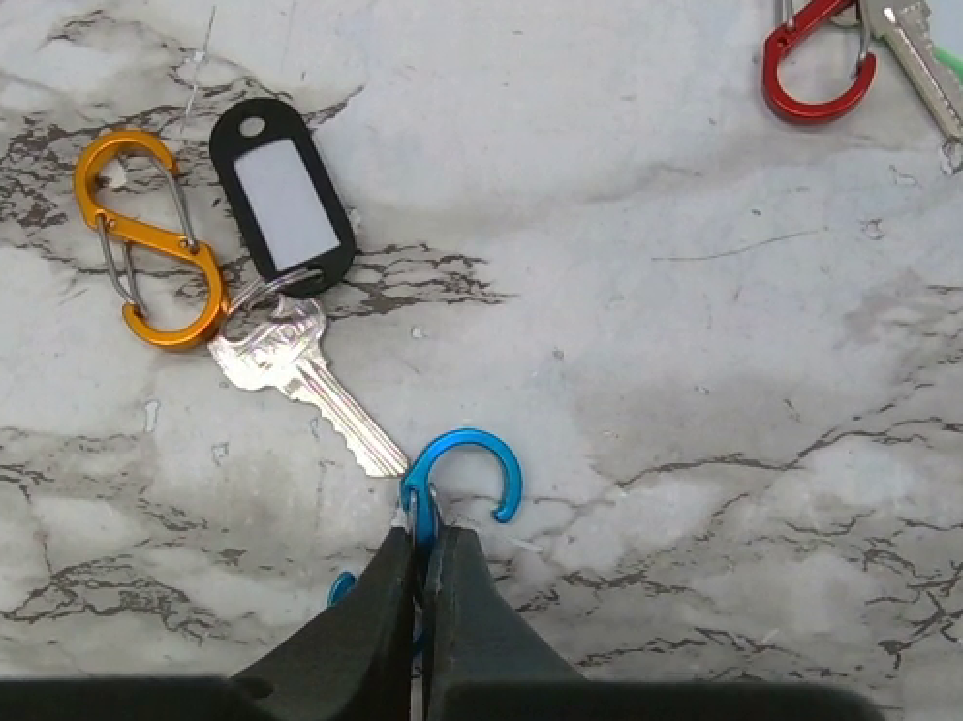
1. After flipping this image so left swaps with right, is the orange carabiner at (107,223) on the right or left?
right
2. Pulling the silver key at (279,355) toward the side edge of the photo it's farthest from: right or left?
right
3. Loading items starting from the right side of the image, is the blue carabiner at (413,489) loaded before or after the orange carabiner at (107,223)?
before
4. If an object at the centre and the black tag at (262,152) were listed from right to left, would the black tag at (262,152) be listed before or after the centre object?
after
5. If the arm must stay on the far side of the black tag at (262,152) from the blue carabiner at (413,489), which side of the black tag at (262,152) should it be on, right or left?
left
